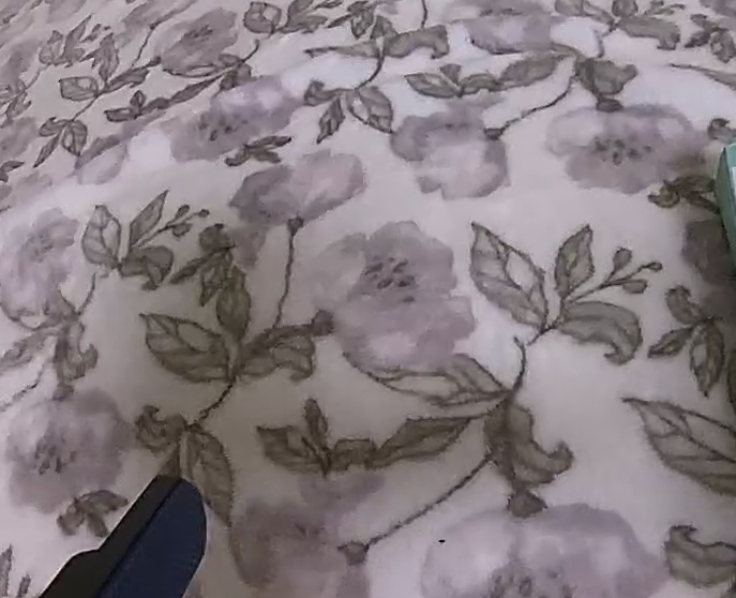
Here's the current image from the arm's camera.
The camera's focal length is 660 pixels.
- I want to know how far the spot at pixel (601, 478) is from the camera. Use m. A rough figure will do. Number only.
= 0.21
- I'm trying to figure out if the spot at pixel (331, 492) or the spot at pixel (470, 83) is closer to the camera. Which?
= spot at pixel (331, 492)
- If I drew a straight line from the spot at pixel (161, 440) to the spot at pixel (331, 492), how long would it be? Use m. A rough figure will do. Number only.
= 0.08
